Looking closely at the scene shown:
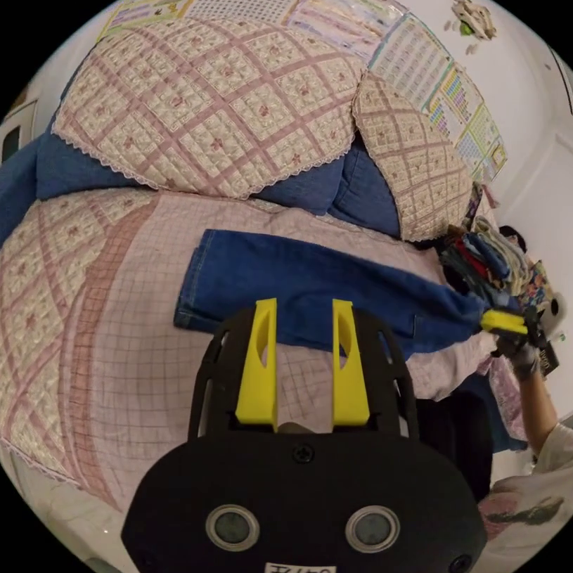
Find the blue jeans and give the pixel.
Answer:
(318, 292)

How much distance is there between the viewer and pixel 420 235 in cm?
88.1

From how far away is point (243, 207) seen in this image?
1.823ft

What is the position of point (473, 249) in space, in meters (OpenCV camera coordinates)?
(0.857, -0.196, 0.653)

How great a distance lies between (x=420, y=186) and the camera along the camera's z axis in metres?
0.733

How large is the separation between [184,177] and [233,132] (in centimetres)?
17.8

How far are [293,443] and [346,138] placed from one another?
2.741ft

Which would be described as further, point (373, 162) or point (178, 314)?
point (373, 162)

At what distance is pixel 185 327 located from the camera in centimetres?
28.5

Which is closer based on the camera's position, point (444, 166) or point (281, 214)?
point (281, 214)

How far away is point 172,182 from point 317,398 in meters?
0.628

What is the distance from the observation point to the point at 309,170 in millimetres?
585

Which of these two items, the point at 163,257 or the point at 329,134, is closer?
the point at 163,257

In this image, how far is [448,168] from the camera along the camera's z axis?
0.729m

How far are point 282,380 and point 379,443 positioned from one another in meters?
0.258

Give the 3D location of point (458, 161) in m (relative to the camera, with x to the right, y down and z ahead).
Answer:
(0.953, -0.752, 0.729)

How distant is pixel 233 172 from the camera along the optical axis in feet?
1.655

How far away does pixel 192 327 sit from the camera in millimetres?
288
